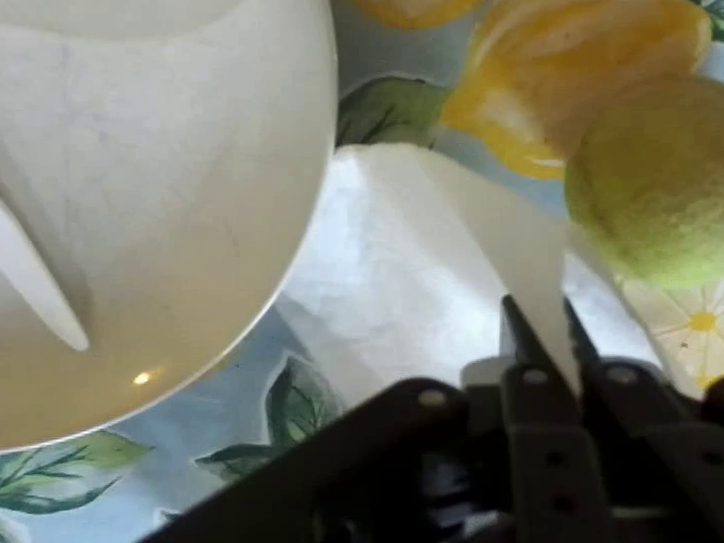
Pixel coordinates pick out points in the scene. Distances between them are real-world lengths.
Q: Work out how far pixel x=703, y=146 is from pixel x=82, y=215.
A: 18.6 centimetres
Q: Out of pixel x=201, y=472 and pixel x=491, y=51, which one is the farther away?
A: pixel x=201, y=472
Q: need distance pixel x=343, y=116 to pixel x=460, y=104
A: 3.9 centimetres
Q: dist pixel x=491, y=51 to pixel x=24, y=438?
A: 19.2 centimetres
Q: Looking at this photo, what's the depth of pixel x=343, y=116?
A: 24.1 centimetres
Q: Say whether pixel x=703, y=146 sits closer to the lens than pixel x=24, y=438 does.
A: yes
